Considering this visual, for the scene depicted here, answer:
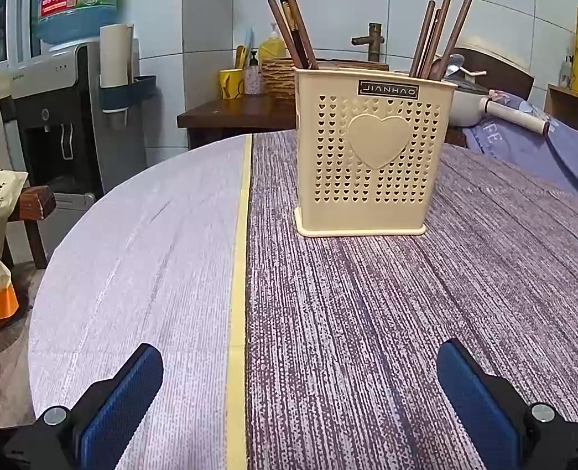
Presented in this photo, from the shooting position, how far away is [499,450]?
5.8 centimetres

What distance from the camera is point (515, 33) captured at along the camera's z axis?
0.908 meters

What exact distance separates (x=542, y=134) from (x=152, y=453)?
3.027ft

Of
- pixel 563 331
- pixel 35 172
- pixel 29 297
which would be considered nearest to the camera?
pixel 563 331

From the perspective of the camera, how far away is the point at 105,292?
250mm

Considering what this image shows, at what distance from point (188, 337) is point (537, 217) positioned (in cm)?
44.5

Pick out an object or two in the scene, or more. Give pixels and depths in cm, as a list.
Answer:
- cream utensil holder (370, 149): 27.9 cm

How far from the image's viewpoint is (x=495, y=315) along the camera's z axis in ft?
0.735

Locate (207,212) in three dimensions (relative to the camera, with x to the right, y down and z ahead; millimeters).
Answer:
(-90, -25, 367)

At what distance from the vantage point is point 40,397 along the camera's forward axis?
6.13 inches

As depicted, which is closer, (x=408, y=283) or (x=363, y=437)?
(x=363, y=437)

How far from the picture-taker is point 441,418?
0.156 metres

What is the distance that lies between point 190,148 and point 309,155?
815mm

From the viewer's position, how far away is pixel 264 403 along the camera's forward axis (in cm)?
17.2

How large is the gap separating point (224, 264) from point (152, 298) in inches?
2.70

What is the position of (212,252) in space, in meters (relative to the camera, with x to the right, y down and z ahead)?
(-0.069, 0.016, 0.300)

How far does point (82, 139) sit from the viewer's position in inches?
29.50

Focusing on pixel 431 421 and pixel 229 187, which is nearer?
pixel 431 421
